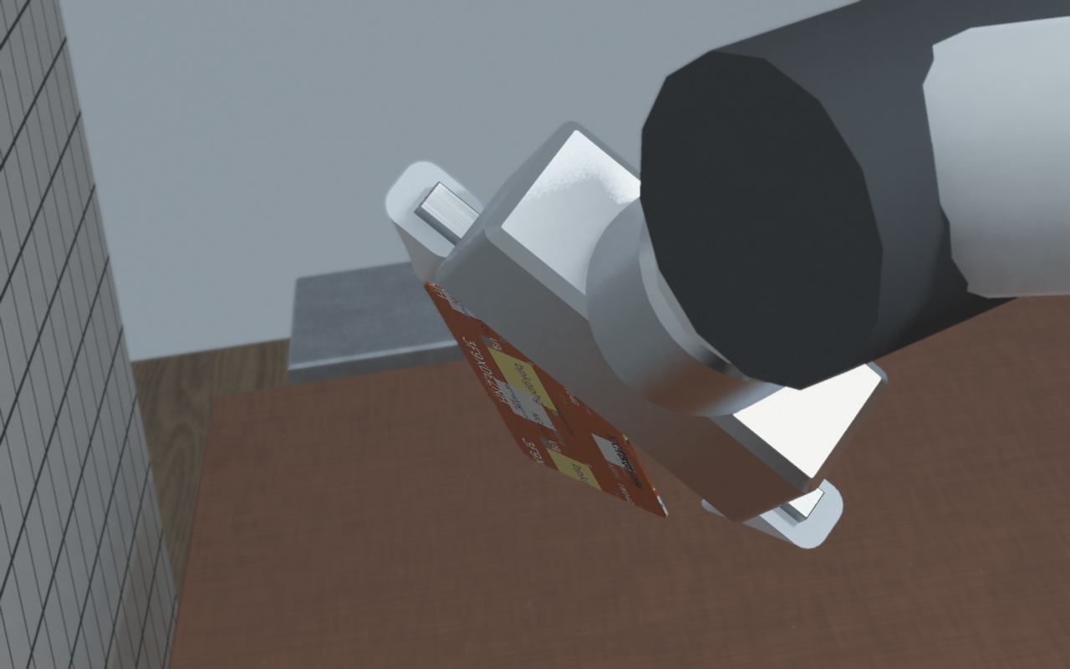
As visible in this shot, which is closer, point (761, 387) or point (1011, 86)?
point (1011, 86)

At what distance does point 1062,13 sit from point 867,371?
0.477 ft

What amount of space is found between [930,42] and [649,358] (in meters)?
0.125

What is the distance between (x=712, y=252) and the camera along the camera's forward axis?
0.539 m

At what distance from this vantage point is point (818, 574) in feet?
4.276

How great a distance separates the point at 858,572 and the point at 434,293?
1.928 feet

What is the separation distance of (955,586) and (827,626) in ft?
0.217

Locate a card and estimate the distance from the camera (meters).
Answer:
(547, 412), 0.774 meters

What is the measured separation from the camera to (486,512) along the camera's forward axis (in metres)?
1.435

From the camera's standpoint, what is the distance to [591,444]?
0.774m

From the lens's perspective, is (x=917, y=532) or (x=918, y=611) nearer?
(x=918, y=611)

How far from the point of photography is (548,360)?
68.7 cm

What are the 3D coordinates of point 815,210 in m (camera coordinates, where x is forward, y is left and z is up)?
(0.512, -0.052, 0.023)

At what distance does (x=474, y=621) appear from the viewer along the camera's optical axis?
1307mm

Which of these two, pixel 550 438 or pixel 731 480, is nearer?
pixel 731 480

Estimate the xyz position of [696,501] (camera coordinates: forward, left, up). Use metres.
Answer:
(1.410, -0.082, -0.085)

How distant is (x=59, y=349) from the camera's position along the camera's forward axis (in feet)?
4.657

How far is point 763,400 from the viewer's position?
2.148 ft
